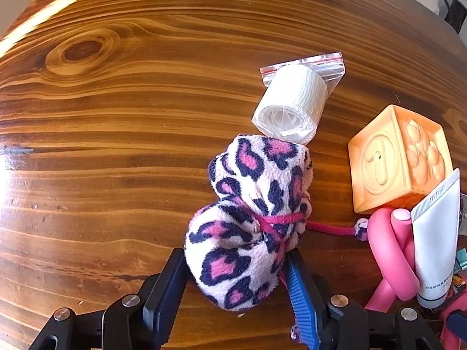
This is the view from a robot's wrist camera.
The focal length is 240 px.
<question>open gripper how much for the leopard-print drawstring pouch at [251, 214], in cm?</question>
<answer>4.6 centimeters</answer>
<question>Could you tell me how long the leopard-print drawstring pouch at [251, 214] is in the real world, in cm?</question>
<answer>8.0 centimeters</answer>
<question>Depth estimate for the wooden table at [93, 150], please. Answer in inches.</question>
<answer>5.3 inches</answer>
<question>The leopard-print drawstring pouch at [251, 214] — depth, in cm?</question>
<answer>10.2 centimeters</answer>
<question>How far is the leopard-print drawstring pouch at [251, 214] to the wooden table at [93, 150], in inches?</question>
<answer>4.3 inches</answer>
